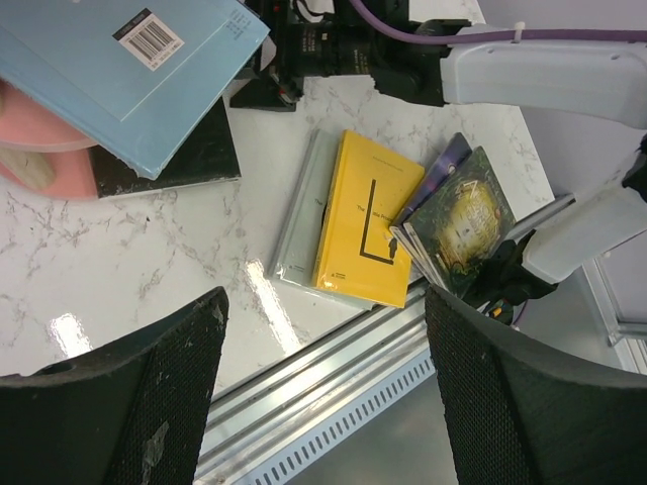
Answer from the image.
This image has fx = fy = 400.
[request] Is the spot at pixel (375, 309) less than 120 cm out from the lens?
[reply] Yes
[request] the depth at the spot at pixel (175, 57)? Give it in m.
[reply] ~0.273 m
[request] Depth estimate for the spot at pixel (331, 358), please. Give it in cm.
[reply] ~53.7 cm
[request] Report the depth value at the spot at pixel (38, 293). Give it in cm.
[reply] ~41.4 cm
